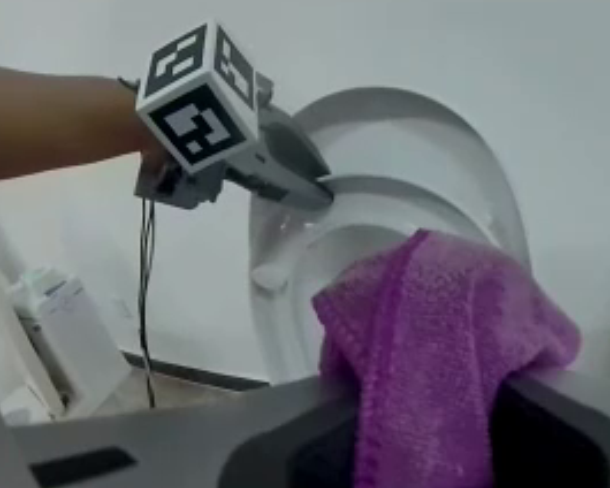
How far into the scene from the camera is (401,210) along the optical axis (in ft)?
1.23

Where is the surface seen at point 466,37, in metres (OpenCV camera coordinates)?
(0.276, -0.388, 0.529)

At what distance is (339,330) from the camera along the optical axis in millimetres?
95

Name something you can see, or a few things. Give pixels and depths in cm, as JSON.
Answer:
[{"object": "purple cloth", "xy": [427, 383], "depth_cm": 7.6}]

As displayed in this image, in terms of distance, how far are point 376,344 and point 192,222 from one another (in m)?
1.07

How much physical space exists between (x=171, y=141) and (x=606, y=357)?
1.09 metres

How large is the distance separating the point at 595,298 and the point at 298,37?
0.93 meters

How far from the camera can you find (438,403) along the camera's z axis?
75mm

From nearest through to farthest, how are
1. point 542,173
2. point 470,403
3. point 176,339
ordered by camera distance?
1. point 470,403
2. point 542,173
3. point 176,339

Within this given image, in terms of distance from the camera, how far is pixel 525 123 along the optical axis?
21.55 inches

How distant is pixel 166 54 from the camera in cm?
25.4

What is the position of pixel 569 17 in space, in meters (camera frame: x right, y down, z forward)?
(0.443, -0.411, 0.413)

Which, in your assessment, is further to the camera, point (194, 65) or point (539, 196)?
point (539, 196)

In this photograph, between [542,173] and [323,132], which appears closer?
[323,132]

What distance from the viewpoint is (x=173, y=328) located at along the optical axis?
1442 millimetres

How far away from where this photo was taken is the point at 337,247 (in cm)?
44.2

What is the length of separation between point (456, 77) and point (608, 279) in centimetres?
60.5

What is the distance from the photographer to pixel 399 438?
0.247ft
